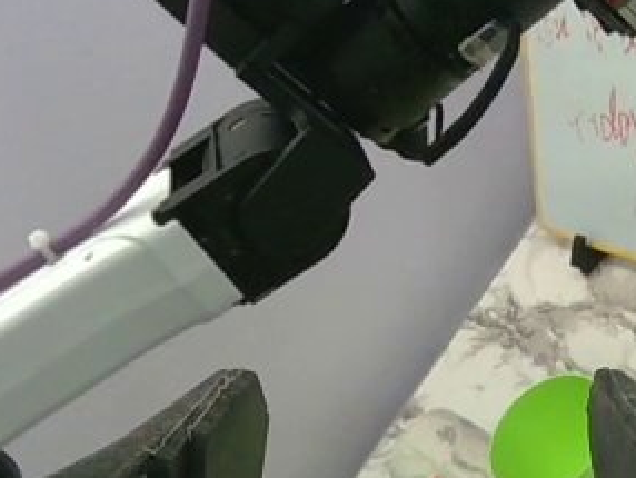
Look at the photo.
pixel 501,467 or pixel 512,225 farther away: Pixel 512,225.
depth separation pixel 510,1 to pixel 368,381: 60.3 centimetres.
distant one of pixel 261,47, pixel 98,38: Pixel 98,38.
